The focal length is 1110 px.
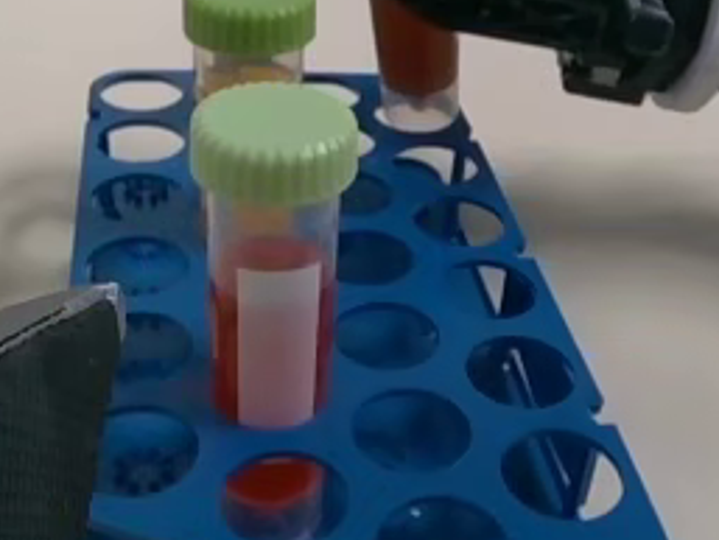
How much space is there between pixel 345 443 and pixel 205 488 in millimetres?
32

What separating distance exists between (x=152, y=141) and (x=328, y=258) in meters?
0.174

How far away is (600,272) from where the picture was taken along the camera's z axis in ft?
1.230

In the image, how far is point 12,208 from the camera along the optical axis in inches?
15.31

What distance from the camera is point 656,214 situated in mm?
408

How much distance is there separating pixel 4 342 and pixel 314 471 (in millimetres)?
169

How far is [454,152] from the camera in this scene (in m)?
0.357

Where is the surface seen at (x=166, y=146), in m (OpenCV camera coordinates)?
(-0.066, -0.043, 0.381)

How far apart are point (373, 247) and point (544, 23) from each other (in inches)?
3.39

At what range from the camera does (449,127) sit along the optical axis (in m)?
0.363

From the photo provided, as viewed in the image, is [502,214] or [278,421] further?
[502,214]

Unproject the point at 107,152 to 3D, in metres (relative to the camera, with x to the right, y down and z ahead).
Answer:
(-0.082, -0.039, 0.364)

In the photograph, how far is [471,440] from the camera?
0.247 meters

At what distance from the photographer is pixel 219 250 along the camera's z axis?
22.6 cm

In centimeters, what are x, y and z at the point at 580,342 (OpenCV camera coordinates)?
(6.9, 2.3, 34.4)

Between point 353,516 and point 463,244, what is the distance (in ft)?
0.398

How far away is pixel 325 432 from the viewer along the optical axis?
0.247 metres

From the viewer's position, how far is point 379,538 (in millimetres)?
229

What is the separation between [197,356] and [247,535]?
1.93 inches
